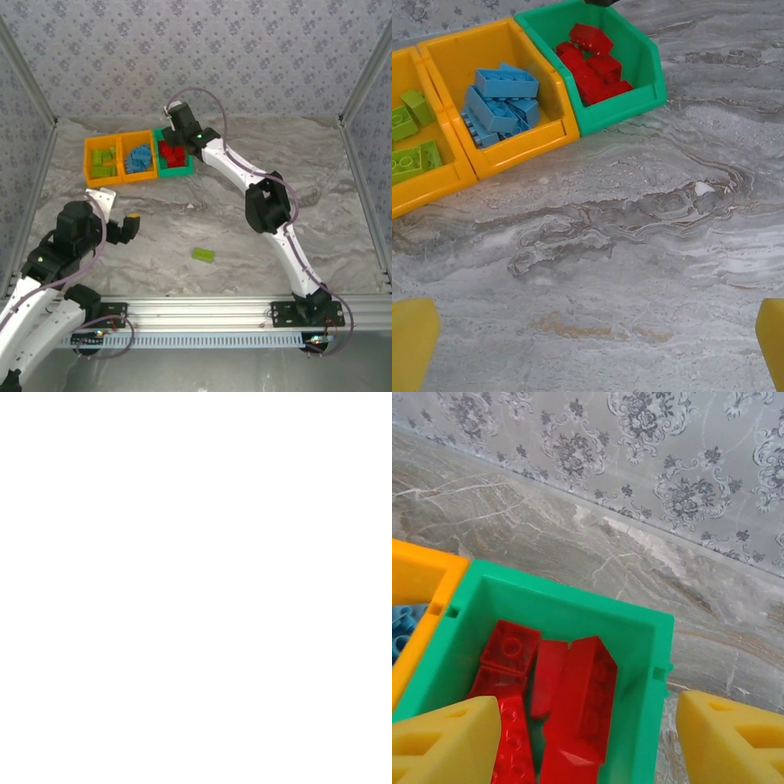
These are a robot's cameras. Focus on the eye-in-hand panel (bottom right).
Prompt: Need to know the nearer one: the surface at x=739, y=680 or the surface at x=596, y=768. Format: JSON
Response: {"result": "surface at x=596, y=768"}

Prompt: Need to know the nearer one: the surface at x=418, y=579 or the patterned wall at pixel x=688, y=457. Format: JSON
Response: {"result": "surface at x=418, y=579"}

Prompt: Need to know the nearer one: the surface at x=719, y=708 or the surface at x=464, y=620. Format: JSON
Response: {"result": "surface at x=719, y=708"}

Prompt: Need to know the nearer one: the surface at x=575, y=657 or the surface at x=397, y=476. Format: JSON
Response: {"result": "surface at x=575, y=657"}

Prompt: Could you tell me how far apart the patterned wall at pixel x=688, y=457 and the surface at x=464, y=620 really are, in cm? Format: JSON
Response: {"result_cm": 21.0}

